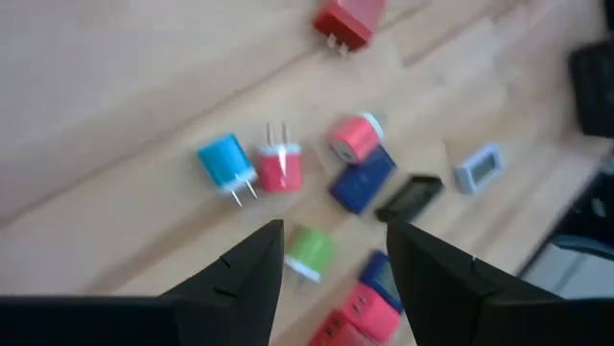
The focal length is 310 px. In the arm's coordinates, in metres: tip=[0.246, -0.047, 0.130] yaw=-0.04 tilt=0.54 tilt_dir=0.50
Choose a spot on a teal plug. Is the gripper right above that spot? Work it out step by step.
Teal plug: at (225, 162)
Going straight down, the gripper lands at: (238, 188)
Gap right in the picture ≈ -0.015 m
Gap up in the picture ≈ 0.020 m
Picture right, in the arm's axes = (cos(yaw), sin(yaw)) = (cos(-0.04), sin(-0.04)) = (0.999, -0.040)
Picture up, in the arm's axes = (-sin(yaw), cos(yaw)) = (0.040, 0.999)
Move = gap right × picture right + gap up × picture up = -0.015 × (0.999, -0.040) + 0.020 × (0.040, 0.999) = (-0.014, 0.021) m
New position = tip + move = (0.246, -0.047) + (-0.014, 0.021) = (0.232, -0.026) m
Distance to move = √((-0.014)² + 0.021²) = 0.025 m
Lined up (within 0.02 m)? 0.025 ≥ 0.02, so no
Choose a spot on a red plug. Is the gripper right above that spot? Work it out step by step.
Red plug: at (280, 167)
Going straight down, the gripper lands at: (238, 188)
Gap right in the picture ≈ 0.023 m
Gap up in the picture ≈ 0.016 m
Picture right, in the arm's axes = (cos(yaw), sin(yaw)) = (cos(-0.04), sin(-0.04)) = (0.999, -0.040)
Picture up, in the arm's axes = (-sin(yaw), cos(yaw)) = (0.040, 0.999)
Move = gap right × picture right + gap up × picture up = 0.023 × (0.999, -0.040) + 0.016 × (0.040, 0.999) = (0.024, 0.015) m
New position = tip + move = (0.246, -0.047) + (0.024, 0.015) = (0.270, -0.032) m
Distance to move = √(0.024² + 0.015²) = 0.028 m
Lined up (within 0.02 m)? 0.028 ≥ 0.02, so no
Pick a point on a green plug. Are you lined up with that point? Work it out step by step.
Green plug: at (309, 251)
Going straight down, the gripper lands at: (238, 188)
Gap right in the picture ≈ 0.046 m
Gap up in the picture ≈ -0.048 m
Picture right, in the arm's axes = (cos(yaw), sin(yaw)) = (cos(-0.04), sin(-0.04)) = (0.999, -0.040)
Picture up, in the arm's axes = (-sin(yaw), cos(yaw)) = (0.040, 0.999)
Move = gap right × picture right + gap up × picture up = 0.046 × (0.999, -0.040) + (-0.048) × (0.040, 0.999) = (0.044, -0.050) m
New position = tip + move = (0.246, -0.047) + (0.044, -0.050) = (0.290, -0.097) m
Distance to move = √(0.044² + (-0.050)²) = 0.067 m
Lined up (within 0.02 m)? 0.067 ≥ 0.02, so no
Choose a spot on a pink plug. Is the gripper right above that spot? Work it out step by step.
Pink plug: at (355, 136)
Going straight down, the gripper lands at: (238, 188)
Gap right in the picture ≈ 0.090 m
Gap up in the picture ≈ 0.039 m
Picture right, in the arm's axes = (cos(yaw), sin(yaw)) = (cos(-0.04), sin(-0.04)) = (0.999, -0.040)
Picture up, in the arm's axes = (-sin(yaw), cos(yaw)) = (0.040, 0.999)
Move = gap right × picture right + gap up × picture up = 0.090 × (0.999, -0.040) + 0.039 × (0.040, 0.999) = (0.091, 0.035) m
New position = tip + move = (0.246, -0.047) + (0.091, 0.035) = (0.337, -0.012) m
Distance to move = √(0.091² + 0.035²) = 0.097 m
Lined up (within 0.02 m)? 0.097 ≥ 0.02, so no
